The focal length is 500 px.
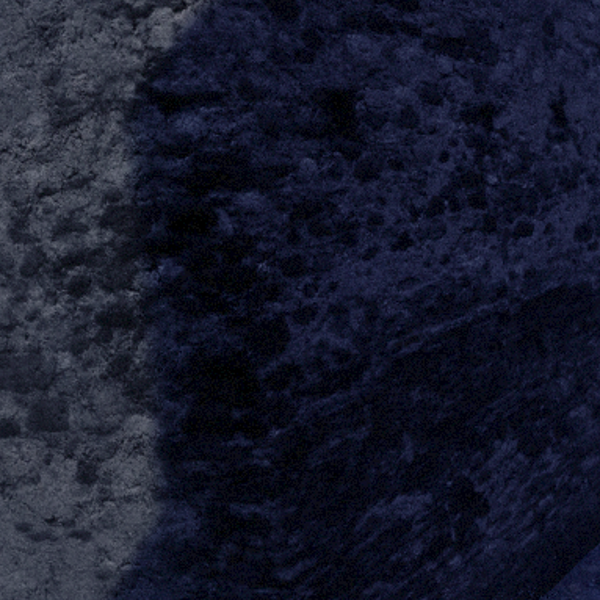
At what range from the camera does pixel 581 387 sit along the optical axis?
4.55 m

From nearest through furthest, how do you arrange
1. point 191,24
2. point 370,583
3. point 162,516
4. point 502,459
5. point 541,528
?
1. point 191,24
2. point 162,516
3. point 370,583
4. point 502,459
5. point 541,528

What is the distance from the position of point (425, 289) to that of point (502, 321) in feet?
2.76

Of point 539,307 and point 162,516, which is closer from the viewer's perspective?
point 162,516

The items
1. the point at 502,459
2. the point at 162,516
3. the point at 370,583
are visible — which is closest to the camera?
the point at 162,516

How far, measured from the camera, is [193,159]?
2.52 meters

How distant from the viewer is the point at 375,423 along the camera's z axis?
3.19 metres

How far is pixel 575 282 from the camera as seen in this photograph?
440 centimetres

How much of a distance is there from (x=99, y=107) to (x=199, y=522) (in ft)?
7.71

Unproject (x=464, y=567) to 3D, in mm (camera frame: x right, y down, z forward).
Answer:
(1144, 1864, 3732)

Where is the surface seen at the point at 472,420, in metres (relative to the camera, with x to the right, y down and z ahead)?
(1.21, 0.84, 3.69)

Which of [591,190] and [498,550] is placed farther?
[591,190]

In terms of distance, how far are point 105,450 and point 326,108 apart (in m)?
2.36

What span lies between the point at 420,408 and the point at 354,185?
1.52 metres

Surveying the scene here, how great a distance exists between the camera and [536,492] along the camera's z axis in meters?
4.22

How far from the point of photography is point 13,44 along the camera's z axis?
8.32 feet

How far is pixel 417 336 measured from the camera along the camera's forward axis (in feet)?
11.0

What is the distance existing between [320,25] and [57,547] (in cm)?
348

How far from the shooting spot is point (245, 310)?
2655mm

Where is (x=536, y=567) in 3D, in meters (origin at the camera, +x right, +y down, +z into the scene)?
(1.88, 2.12, 4.27)

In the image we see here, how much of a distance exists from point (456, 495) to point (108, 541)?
230 cm

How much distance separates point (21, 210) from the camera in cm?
270

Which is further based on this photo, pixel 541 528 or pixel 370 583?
pixel 541 528
